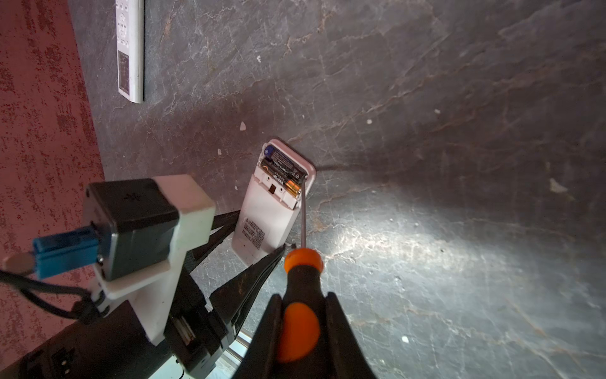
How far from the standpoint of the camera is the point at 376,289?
161mm

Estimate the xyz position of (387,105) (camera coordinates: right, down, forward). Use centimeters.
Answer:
(5.6, -4.7, 13.6)

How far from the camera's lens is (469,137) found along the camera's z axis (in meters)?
0.116

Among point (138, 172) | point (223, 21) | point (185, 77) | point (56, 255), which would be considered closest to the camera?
point (56, 255)

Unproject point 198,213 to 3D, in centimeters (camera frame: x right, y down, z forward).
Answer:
(-5.1, 1.4, 10.6)

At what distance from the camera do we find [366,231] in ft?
0.519

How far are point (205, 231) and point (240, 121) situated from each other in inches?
5.11

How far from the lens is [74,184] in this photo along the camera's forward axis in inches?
20.26

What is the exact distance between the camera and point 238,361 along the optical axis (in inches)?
11.67

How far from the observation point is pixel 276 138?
0.192 m

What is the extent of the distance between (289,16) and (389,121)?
0.109 meters

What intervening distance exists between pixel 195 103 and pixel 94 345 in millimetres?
220

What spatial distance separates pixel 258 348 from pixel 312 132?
0.138 meters

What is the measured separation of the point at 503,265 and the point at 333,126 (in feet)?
0.414

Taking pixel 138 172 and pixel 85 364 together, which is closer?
pixel 85 364

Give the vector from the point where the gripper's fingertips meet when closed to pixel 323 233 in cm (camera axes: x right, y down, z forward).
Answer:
(2.1, -1.2, 8.6)

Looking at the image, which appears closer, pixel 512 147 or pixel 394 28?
pixel 512 147

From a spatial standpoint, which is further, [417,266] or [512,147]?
[417,266]

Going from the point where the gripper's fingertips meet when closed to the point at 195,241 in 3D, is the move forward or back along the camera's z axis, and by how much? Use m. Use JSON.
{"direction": "forward", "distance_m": 0.019}

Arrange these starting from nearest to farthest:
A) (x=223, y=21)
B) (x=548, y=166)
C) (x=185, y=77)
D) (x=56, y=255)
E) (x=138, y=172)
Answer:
(x=56, y=255) < (x=548, y=166) < (x=223, y=21) < (x=185, y=77) < (x=138, y=172)

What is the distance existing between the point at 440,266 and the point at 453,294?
0.058 ft

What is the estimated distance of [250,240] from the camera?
0.211 meters

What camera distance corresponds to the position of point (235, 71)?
20.7cm

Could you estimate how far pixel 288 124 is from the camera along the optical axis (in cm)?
18.1

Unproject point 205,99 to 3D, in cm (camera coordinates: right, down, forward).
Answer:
(-10.6, -8.9, 24.1)

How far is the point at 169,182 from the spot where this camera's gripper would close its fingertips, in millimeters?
86

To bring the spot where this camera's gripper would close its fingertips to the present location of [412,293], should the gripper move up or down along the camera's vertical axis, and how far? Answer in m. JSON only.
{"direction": "down", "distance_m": 0.020}
